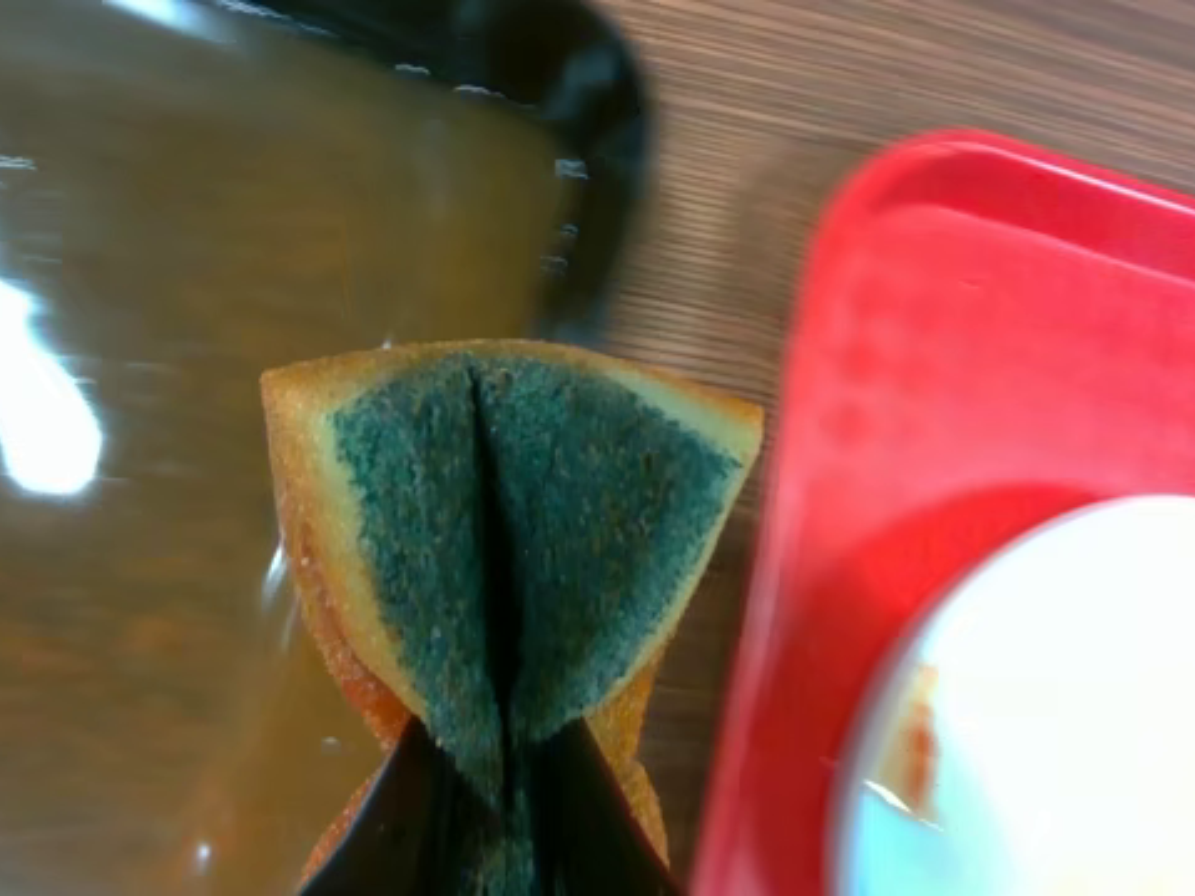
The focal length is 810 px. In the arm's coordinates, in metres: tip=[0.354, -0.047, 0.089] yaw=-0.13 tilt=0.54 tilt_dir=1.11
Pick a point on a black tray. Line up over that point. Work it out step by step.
Black tray: pixel (1, 573)
Where the gripper would land: (496, 735)
Offset right in the image ≈ -0.092 m
Offset up in the image ≈ 0.009 m
Image right, in the arm's axes = (cos(yaw), sin(yaw)) = (cos(-0.13), sin(-0.13)) = (0.992, -0.130)
Image up, in the arm's axes = (-sin(yaw), cos(yaw)) = (0.130, 0.992)
Move = offset right × image right + offset up × image up = -0.092 × (0.992, -0.130) + 0.009 × (0.130, 0.992) = (-0.090, 0.021) m
Target = tip + move = (0.354, -0.047) + (-0.090, 0.021) = (0.264, -0.026) m
Distance to move = √((-0.090)² + 0.021²) = 0.092 m
Lined up already (within 0.02 m)? 0.092 ≥ 0.02, so no
